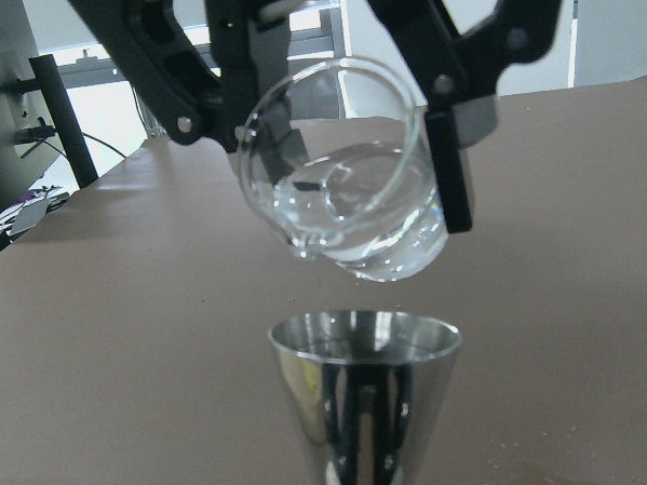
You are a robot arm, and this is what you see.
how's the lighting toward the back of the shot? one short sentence The background is bright and looks washed out in places.
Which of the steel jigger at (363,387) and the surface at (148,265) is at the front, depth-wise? steel jigger at (363,387)
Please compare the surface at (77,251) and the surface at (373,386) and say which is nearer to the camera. surface at (373,386)
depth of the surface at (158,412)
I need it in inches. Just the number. 14.7
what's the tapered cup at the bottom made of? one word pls Metal
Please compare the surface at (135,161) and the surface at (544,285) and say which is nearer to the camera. surface at (544,285)
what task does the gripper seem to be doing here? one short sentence It seems to be pouring clear liquid from a small beaker into a cup.
